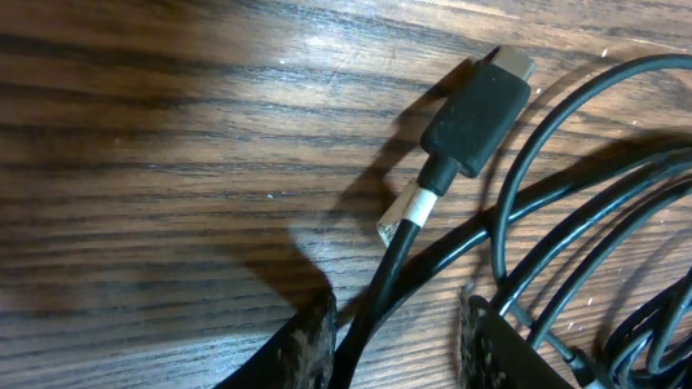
Give the fingertip-relative position of the plug at (x=474, y=119), gripper frame. In centimetres, please. Leave out the unit. Positive means left and down and forward.
Answer: (-1, -5, +0)
